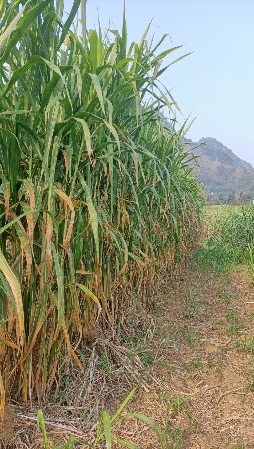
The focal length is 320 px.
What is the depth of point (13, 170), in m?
1.553
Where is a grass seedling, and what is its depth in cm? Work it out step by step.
Position in the image: (192, 336)
Edge pixels: (192, 323), (192, 348)
Apparent span = 348 - 323 = 25 px
Physical span ~ 21.5 cm
Depth = focal length * physical span / apparent span = 320 * 21.5 / 25 = 275.2 cm
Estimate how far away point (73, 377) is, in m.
1.970
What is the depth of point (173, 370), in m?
2.313
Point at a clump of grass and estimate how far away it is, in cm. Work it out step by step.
Position in the image: (220, 366)
Edge pixels: (217, 350), (221, 379)
Apparent span = sqrt((221 - 217)**2 + (379 - 350)**2) = 29 px
Physical span ~ 21.5 cm
Depth = focal length * physical span / apparent span = 320 * 21.5 / 29 = 237.2 cm
